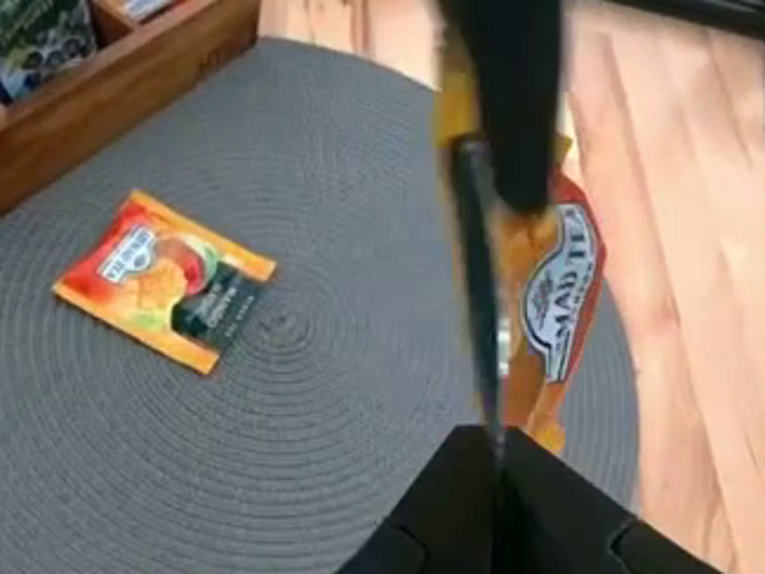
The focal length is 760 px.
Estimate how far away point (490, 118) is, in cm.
7.7
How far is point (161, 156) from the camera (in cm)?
38.0
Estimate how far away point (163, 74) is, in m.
0.378
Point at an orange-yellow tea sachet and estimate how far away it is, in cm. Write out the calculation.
Position in the image: (170, 281)
Opposite edges: (101, 244), (244, 321)
Span in the image = sqrt((244 - 101)^2 + (321 - 244)^2) = 162 px
Physical span ≈ 7.2 cm
Distance from the camera = focal length * physical span / span in the image = 760 * 7.2 / 162 = 33.8 cm
